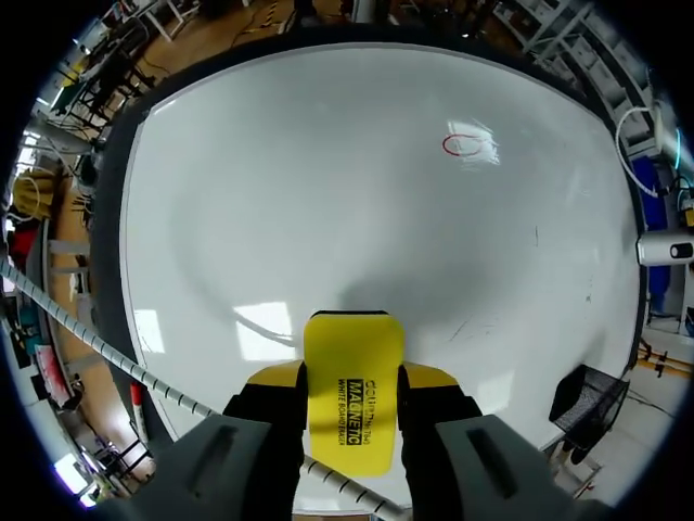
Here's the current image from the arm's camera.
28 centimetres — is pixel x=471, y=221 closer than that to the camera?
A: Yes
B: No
A
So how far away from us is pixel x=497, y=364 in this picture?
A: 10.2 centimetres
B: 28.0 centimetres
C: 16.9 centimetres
C
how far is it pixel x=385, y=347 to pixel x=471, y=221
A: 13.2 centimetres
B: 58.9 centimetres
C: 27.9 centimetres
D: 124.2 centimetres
A
